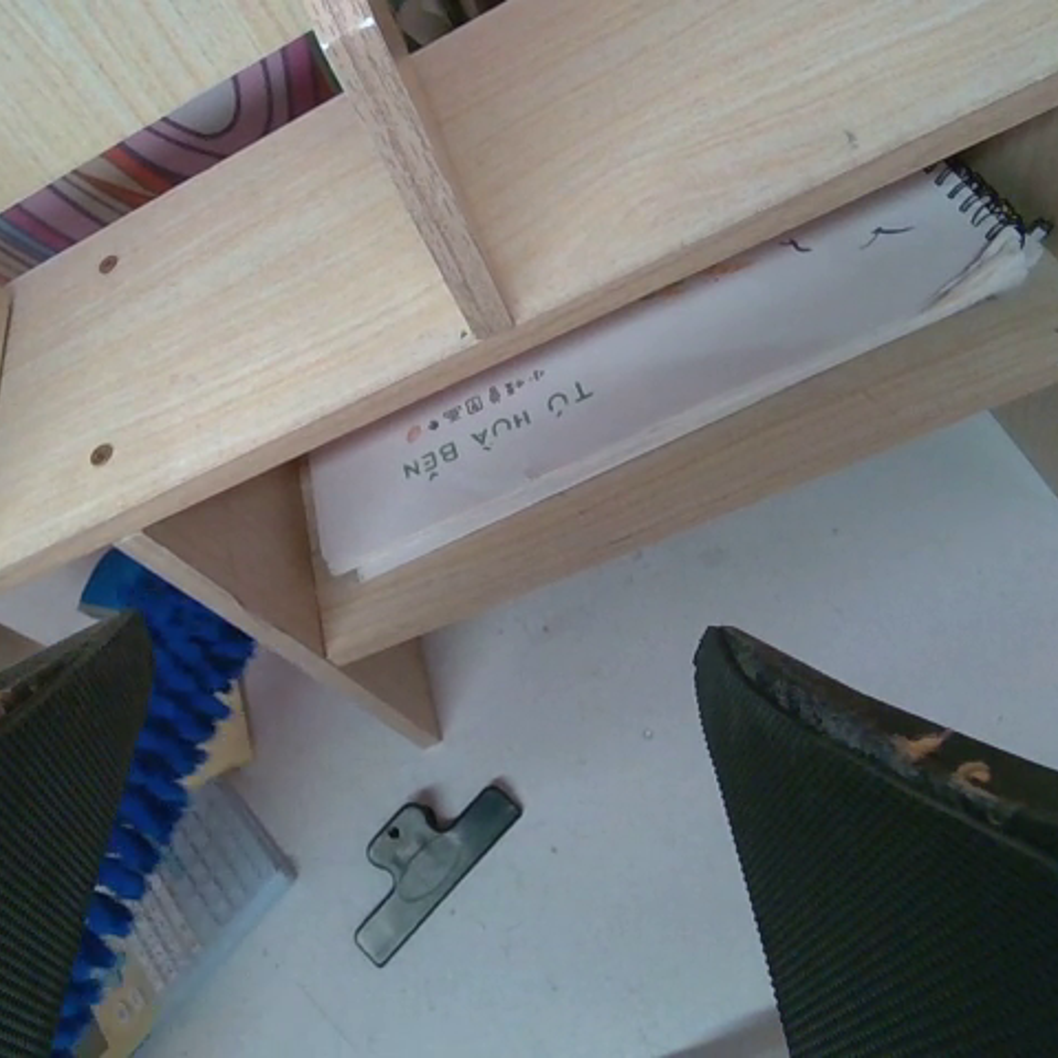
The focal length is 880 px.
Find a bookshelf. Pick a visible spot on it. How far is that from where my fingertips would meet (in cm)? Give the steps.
Where the fingertips would meet: pixel (422, 640), depth ≈ 14.9 cm
Bookshelf: pixel (501, 186), depth ≈ 25.7 cm
Forward = object depth - fingertip depth = 25.7 - 14.9 = 10.8 cm
Right of the fingertips ≈ 2.2 cm
Down from the fingertips ≈ -12.1 cm
Distance = √(forward² + right² + down²) = √(10.8² + 2.2² + (-12.1)²) = 16.4 cm
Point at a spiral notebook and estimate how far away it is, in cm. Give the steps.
Position in the image: (926, 247)
Edge pixels: (318, 524), (1012, 209)
Size in the image = √((1012 - 318)² + (524 - 209)²) = 762 px
Real size ≈ 28.7 cm
Depth = focal length · real size / size in the image = 880 · 28.7 / 762 = 33.1 cm
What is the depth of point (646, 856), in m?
0.392
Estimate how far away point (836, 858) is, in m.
0.099
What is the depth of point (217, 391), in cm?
26.8
